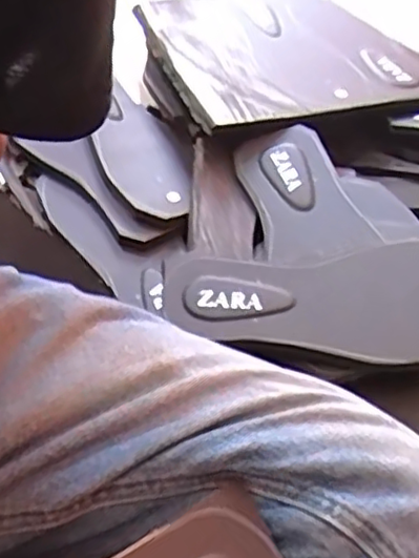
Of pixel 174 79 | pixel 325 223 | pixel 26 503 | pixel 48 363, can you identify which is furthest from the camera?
pixel 174 79

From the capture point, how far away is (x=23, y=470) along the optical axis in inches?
13.43

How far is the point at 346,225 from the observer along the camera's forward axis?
0.553 m

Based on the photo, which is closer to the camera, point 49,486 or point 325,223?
point 49,486

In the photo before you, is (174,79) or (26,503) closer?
(26,503)

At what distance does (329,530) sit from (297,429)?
4.7 centimetres

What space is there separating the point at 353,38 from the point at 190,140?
0.218 meters

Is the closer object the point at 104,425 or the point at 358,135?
the point at 104,425

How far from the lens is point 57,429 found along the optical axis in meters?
0.358

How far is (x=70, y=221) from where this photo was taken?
59.7 cm

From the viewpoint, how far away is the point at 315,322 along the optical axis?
0.486 meters

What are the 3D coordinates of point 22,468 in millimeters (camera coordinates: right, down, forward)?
(-91, 92, 341)

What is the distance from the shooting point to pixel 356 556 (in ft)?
1.050

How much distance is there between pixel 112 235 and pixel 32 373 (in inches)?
8.95

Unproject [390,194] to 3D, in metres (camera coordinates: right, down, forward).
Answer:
(0.156, -0.073, 0.600)

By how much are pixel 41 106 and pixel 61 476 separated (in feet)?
0.604

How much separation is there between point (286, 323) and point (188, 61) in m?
0.325

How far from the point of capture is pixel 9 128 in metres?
0.346

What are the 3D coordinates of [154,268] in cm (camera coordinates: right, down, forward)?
(-4.5, -0.9, 56.4)

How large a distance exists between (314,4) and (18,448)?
63.5cm

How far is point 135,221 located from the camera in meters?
0.585

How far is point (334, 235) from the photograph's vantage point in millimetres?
547

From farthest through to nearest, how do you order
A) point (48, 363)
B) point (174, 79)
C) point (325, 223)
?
point (174, 79)
point (325, 223)
point (48, 363)
